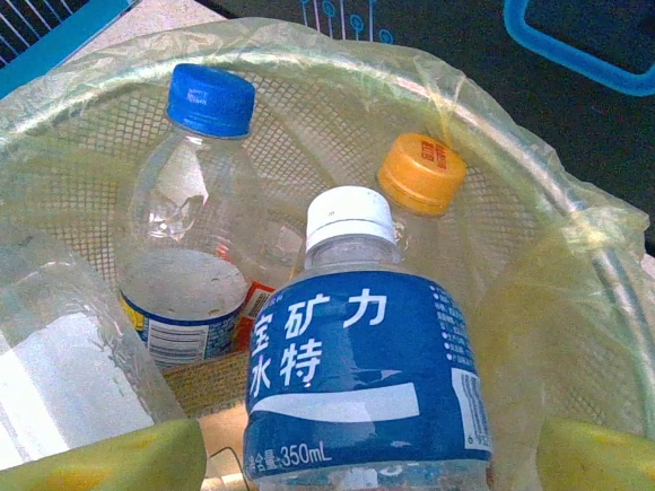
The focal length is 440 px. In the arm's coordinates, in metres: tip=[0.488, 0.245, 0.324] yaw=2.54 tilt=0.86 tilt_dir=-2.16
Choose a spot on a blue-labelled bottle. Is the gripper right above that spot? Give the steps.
Blue-labelled bottle: pixel (367, 445)
Going straight down, the gripper lands at: (369, 440)
Gap right in the picture ≈ -0.001 m
Gap up in the picture ≈ -0.001 m
Picture right, in the arm's axes = (cos(yaw), sin(yaw)) = (cos(2.54), sin(2.54)) = (-0.824, 0.566)
Picture up, in the arm's axes = (-sin(yaw), cos(yaw)) = (-0.566, -0.824)
Move = gap right · picture right + gap up · picture up = -0.001 · (-0.824, 0.566) + (-0.001) · (-0.566, -0.824) = (0.001, 0.000) m
Goal = tip + move = (0.488, 0.245) + (0.001, 0.000) = (0.489, 0.245) m
Length of the move = √(0.001² + 0.000²) = 0.001 m
Lined up (within 0.02 m)? 0.001 < 0.02, so yes
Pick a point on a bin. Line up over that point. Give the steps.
Bin: pixel (581, 339)
Going straight down, the gripper lands at: (369, 440)
Gap right in the picture ≈ 0.069 m
Gap up in the picture ≈ 0.033 m
Picture right, in the arm's axes = (cos(yaw), sin(yaw)) = (cos(2.54), sin(2.54)) = (-0.824, 0.566)
Picture up, in the arm's axes = (-sin(yaw), cos(yaw)) = (-0.566, -0.824)
Move = gap right · picture right + gap up · picture up = 0.069 · (-0.824, 0.566) + 0.033 · (-0.566, -0.824) = (-0.076, 0.012) m
Goal = tip + move = (0.488, 0.245) + (-0.076, 0.012) = (0.412, 0.257) m
Length of the move = √((-0.076)² + 0.012²) = 0.077 m
Lined up to begin with (within 0.02 m)? 0.077 ≥ 0.02, so no
